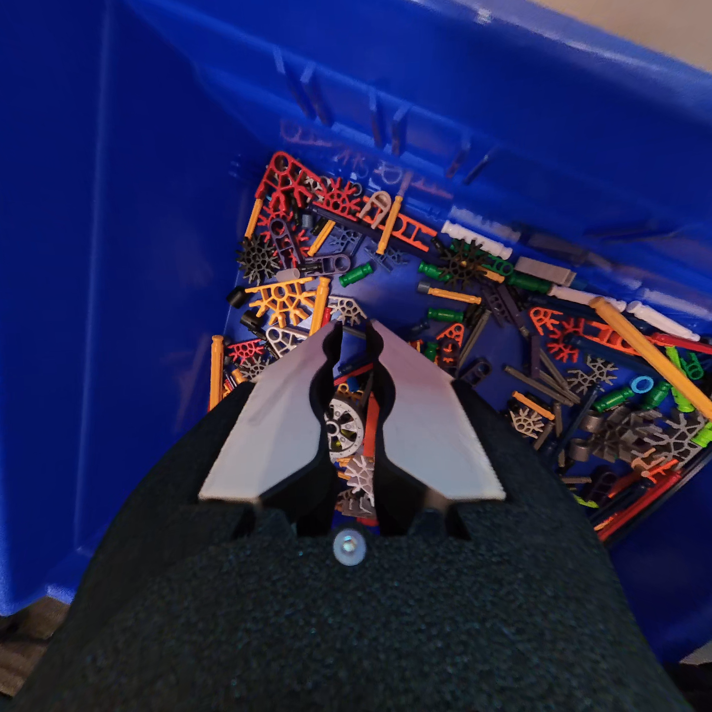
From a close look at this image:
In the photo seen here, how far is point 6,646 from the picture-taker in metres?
1.606

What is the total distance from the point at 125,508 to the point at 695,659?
31.8 cm

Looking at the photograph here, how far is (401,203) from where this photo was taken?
5.33 inches

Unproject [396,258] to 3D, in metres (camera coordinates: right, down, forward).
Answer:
(0.020, -0.048, 0.147)

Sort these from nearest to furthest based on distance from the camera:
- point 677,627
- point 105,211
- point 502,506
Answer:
point 502,506, point 105,211, point 677,627

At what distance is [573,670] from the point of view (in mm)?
39

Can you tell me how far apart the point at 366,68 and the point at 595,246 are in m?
0.088

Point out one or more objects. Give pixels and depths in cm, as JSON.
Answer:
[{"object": "grey wheel", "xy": [343, 428], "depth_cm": 17.2}]

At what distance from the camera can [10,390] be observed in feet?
0.275

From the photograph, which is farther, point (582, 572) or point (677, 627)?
point (677, 627)

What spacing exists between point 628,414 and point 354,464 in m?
0.149

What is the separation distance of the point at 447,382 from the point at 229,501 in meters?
0.068

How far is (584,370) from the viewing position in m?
0.154

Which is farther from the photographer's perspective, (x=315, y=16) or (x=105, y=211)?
(x=105, y=211)

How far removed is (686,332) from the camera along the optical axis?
13.5 cm

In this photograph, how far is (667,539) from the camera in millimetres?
154

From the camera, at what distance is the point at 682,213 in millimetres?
64

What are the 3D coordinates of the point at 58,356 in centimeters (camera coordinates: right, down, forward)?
(-9.2, 0.0, 9.2)
